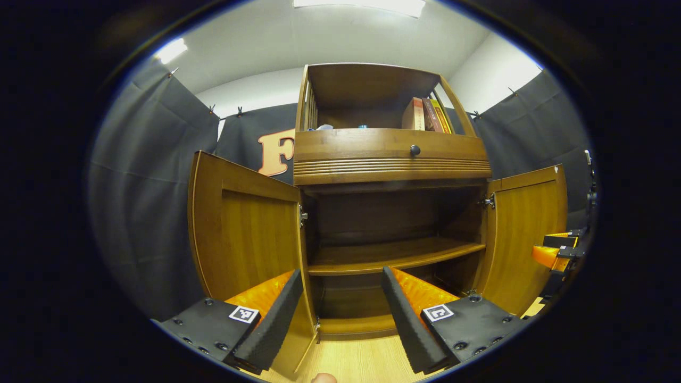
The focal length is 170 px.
1. What is the depth value of pixel (469, 168)? Round it.
In this image, the depth of pixel (469, 168) is roughly 37 cm.
2. pixel (372, 305) further from lens than the shoe cabinet seen at (390, 159)
yes
3. For the log: distance between the shoe cabinet seen at (390, 159) and pixel (384, 73)? Round it.
The 3D distance between the shoe cabinet seen at (390, 159) and pixel (384, 73) comes to 58 cm.
